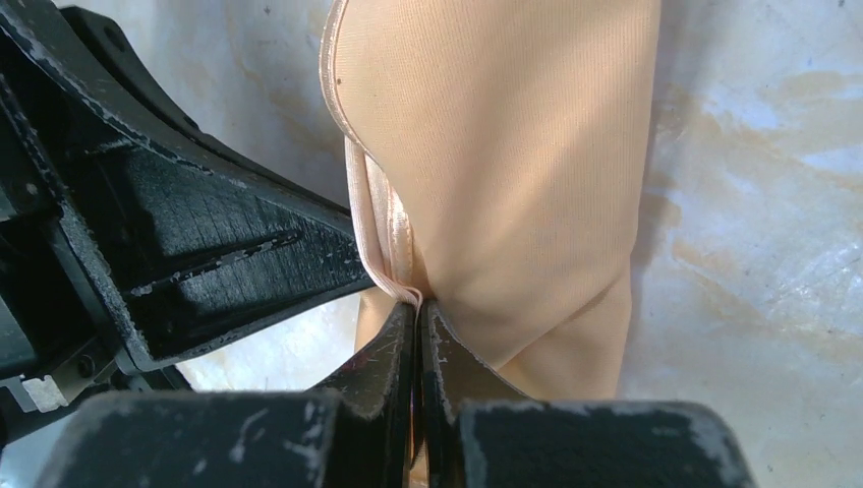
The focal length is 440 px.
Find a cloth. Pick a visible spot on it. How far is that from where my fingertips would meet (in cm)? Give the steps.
Where the fingertips would meet: pixel (420, 307), depth ≈ 14.9 cm
Cloth: pixel (486, 92), depth ≈ 10.1 cm
Forward = object depth − fingertip depth = 10.1 − 14.9 = -4.8 cm
Right of the fingertips ≈ 1.7 cm
Down from the fingertips ≈ -5.6 cm
Distance = √(forward² + right² + down²) = √((-4.8)² + 1.7² + (-5.6)²) = 7.6 cm
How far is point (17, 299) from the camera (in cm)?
10.4
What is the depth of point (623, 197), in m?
0.104
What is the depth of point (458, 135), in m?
0.106
